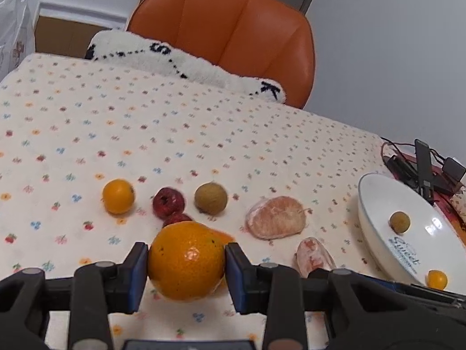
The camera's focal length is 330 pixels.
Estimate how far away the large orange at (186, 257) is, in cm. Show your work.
Physical size ≈ 3.6 cm
Opposite edges: (175, 301), (197, 222)
Size in pixels = √((197 - 175)² + (301 - 222)²) = 82 px
Depth = focal length · physical size / size in pixels = 330 · 3.6 / 82 = 14.5 cm
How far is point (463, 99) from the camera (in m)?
0.822
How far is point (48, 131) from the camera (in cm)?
29.2
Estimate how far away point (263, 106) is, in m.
0.533
